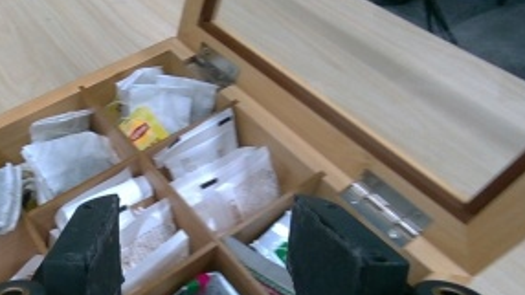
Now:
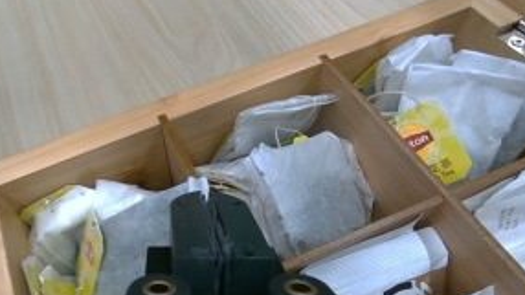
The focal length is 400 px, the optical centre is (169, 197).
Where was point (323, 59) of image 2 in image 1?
[81, 88]
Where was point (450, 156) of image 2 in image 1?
[158, 136]
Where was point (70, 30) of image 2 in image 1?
out of view
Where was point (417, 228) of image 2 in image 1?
[134, 176]
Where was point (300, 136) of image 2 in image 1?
[68, 135]
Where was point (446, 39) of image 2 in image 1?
[157, 69]
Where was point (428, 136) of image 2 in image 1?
[146, 126]
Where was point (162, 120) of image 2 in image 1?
out of view
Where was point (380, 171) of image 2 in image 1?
[119, 150]
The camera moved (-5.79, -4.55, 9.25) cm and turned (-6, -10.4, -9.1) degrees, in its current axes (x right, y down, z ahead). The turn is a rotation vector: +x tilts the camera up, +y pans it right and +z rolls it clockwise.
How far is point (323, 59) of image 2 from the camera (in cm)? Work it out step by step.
Same point in image 1: (81, 88)
Lens distortion: small
Without the rotation = (81, 88) rotated by (6, 10.4, 9.1) degrees = (175, 37)
Disparity in x = 175 - 323 = -148 px
Pixels from centre = 175 - 169 = 6 px
Depth = (focal length × move right - pixels from centre × move ahead) / disparity = (400 × (-5.79) - 6 × 9.25) / (-148) = (-2316 - 55.5) / (-148) = -2371.5 / (-148) = 16.0 cm
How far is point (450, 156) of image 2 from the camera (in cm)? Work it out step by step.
Same point in image 1: (158, 136)
Lens distortion: small
Without the rotation = (158, 136) rotated by (6, 10.4, 9.1) degrees = (245, 96)
Disparity in x = 245 - 450 = -205 px
Pixels from centre = 245 - 169 = 76 px
Depth = (focal length × move right - pixels from centre × move ahead) / disparity = (400 × (-5.79) - 76 × 9.25) / (-205) = (-2316 - 703) / (-205) = -3019 / (-205) = 14.7 cm
